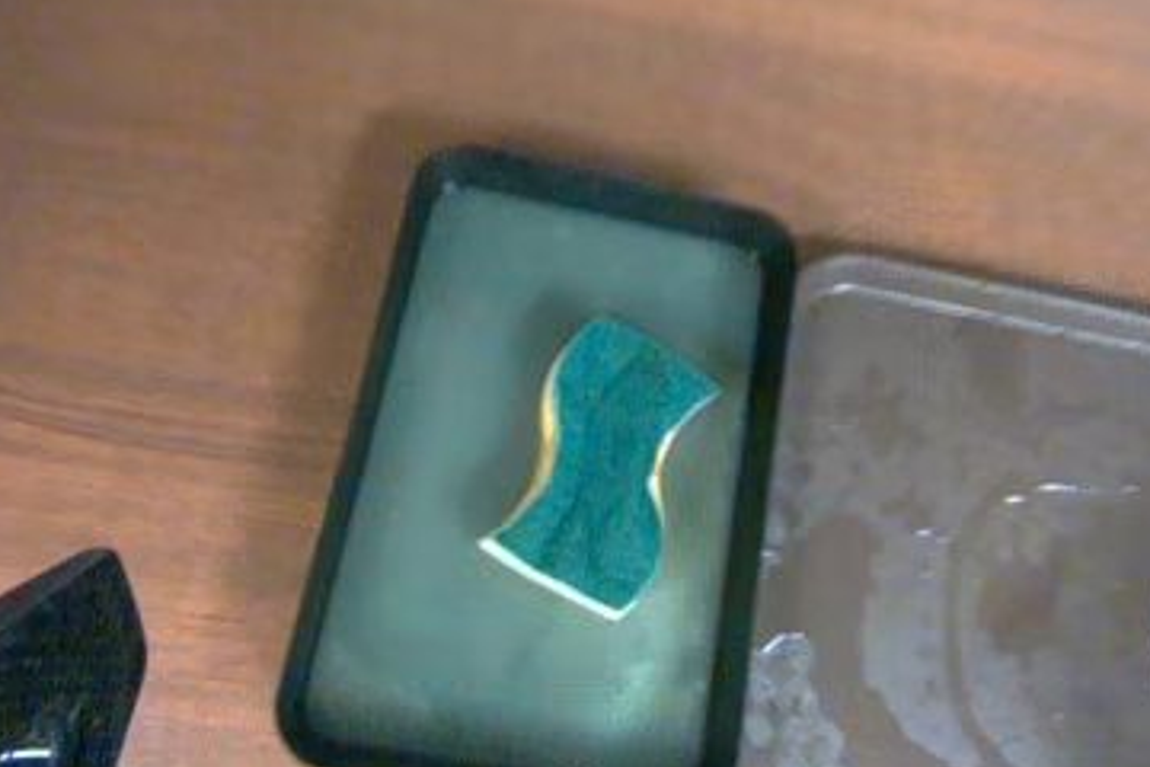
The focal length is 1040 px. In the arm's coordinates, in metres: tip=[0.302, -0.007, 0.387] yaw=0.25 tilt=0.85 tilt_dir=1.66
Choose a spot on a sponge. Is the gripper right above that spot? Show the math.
Sponge: at (624, 391)
Going straight down, the gripper lands at: (484, 635)
Offset right in the picture: about 0.055 m
Offset up in the picture: about 0.105 m
Picture right, in the arm's axes = (cos(yaw), sin(yaw)) = (cos(0.25), sin(0.25)) = (0.969, 0.247)
Picture up, in the arm's axes = (-sin(yaw), cos(yaw)) = (-0.247, 0.969)
Move = offset right * picture right + offset up * picture up = 0.055 * (0.969, 0.247) + 0.105 * (-0.247, 0.969) = (0.027, 0.115) m
Goal = tip + move = (0.302, -0.007) + (0.027, 0.115) = (0.329, 0.108) m
Length of the move = sqrt(0.027^2 + 0.115^2) = 0.118 m
Lined up (within 0.02 m)? 0.118 >= 0.02, so no
